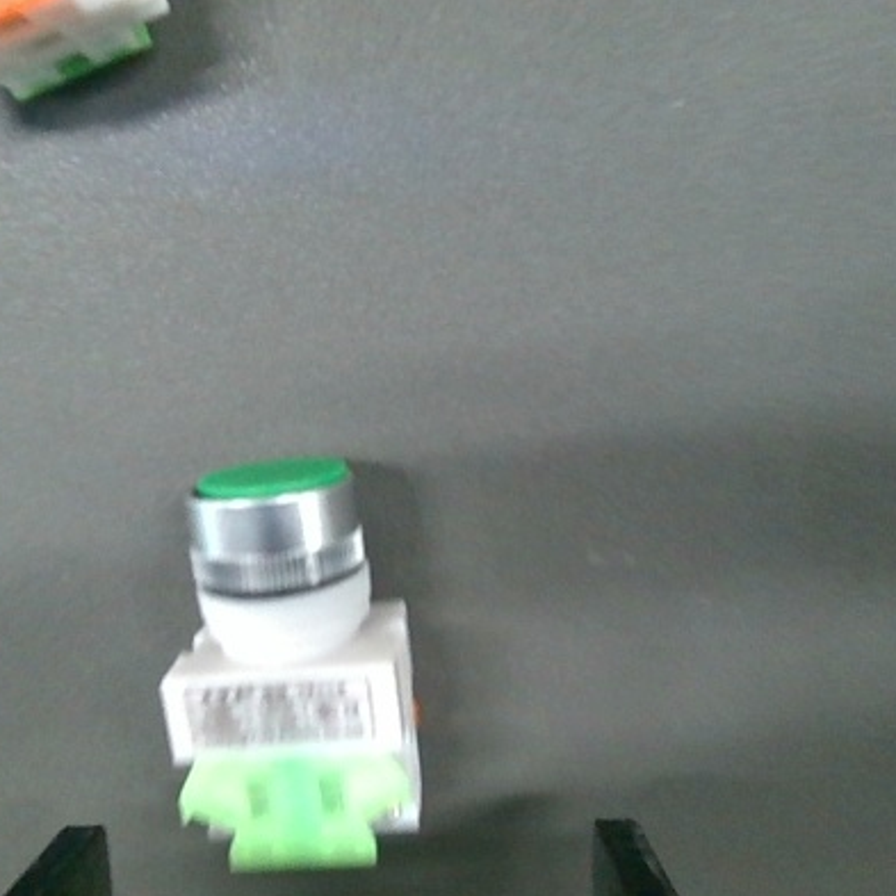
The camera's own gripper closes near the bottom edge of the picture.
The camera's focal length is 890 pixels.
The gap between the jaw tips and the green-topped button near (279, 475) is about 0.079 meters.
